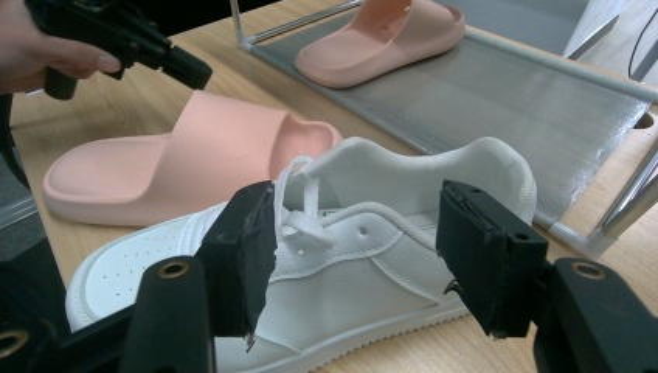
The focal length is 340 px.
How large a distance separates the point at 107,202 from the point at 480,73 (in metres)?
0.42

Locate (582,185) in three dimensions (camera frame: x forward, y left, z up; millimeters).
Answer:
(293, -223, 0)

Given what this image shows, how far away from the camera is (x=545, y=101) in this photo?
376 mm

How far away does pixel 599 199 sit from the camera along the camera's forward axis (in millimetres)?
286

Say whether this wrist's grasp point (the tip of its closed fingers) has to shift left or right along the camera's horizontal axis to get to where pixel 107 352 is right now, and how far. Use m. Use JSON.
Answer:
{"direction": "left", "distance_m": 0.050}

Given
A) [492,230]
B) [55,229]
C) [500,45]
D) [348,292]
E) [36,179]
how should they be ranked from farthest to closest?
[500,45]
[36,179]
[55,229]
[348,292]
[492,230]

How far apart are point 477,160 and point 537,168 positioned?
0.490ft

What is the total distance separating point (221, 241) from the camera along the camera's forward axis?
0.228 feet

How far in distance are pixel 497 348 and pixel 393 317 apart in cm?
7.8

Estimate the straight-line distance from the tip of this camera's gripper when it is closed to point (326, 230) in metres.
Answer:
0.05

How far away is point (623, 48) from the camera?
1741 mm

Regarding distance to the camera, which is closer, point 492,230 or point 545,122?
point 492,230

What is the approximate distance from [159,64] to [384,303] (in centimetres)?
27.8

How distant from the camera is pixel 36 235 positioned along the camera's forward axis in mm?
1082

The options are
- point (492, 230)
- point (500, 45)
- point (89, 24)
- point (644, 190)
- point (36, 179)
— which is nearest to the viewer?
point (492, 230)

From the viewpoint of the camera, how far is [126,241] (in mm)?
201

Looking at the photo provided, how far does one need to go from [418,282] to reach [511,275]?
0.10m

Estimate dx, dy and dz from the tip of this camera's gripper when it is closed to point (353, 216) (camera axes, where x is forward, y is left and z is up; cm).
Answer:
(4.2, -0.2, -0.8)

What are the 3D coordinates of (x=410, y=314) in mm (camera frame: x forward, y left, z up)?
(189, -46, -72)

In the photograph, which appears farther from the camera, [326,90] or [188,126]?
[326,90]

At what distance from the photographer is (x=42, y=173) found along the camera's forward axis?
0.33 metres

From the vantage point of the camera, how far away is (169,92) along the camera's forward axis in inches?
16.45

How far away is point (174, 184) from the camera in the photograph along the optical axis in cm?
24.7

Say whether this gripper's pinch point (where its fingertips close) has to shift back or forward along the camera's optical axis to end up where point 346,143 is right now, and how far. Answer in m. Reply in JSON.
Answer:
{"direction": "forward", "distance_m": 0.069}

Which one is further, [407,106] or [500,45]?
[500,45]

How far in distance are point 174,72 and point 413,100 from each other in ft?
0.83

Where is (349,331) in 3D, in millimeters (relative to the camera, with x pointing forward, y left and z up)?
(183, -12, -79)
